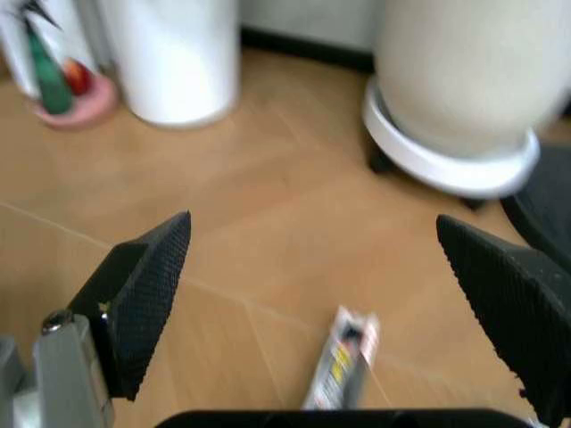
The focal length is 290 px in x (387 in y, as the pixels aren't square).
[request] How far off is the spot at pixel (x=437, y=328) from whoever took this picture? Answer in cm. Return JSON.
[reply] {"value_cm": 49}
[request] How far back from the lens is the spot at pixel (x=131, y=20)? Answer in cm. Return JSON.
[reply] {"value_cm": 65}
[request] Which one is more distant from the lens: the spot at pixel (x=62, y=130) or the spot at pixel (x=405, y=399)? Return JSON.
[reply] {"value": "spot at pixel (x=62, y=130)"}
